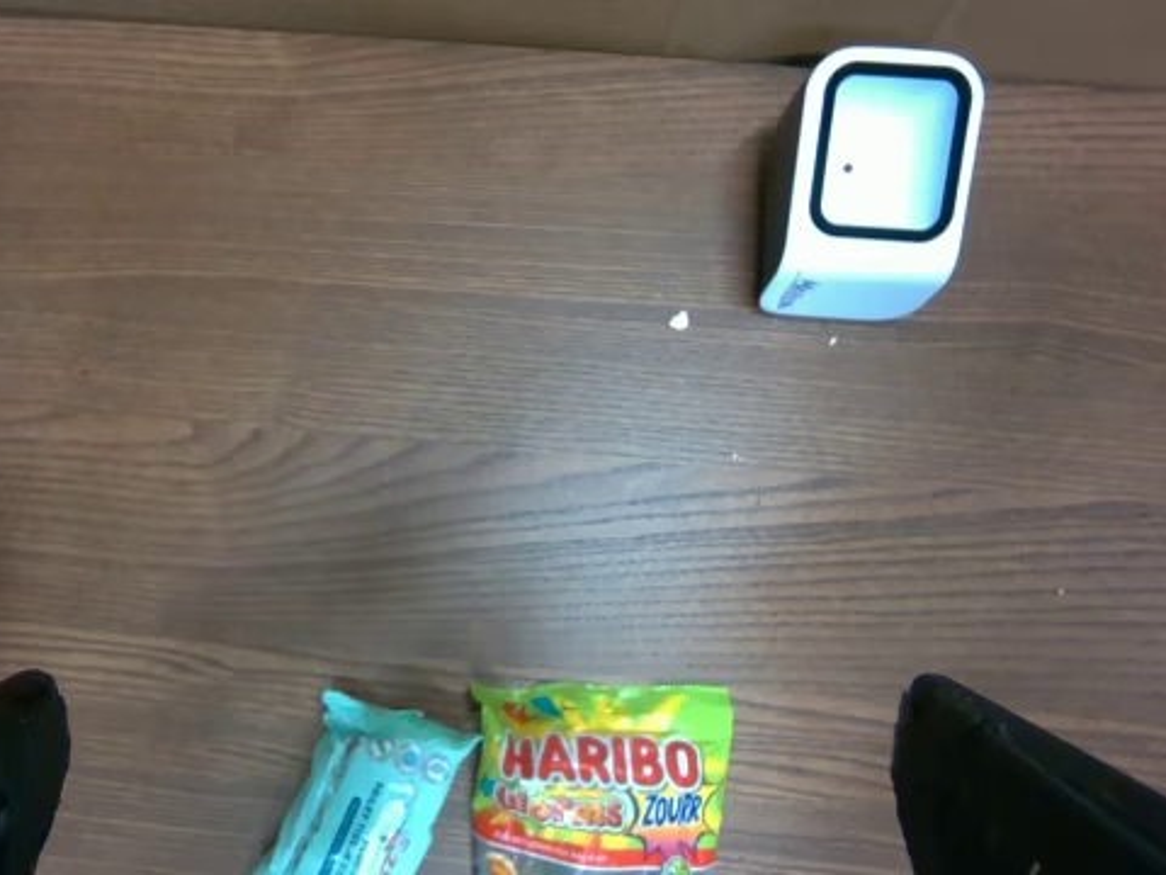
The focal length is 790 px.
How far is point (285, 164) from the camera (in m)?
0.485
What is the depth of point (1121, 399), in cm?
45.3
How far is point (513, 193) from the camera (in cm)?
47.9
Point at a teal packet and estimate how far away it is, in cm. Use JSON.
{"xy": [360, 817], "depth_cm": 38.9}
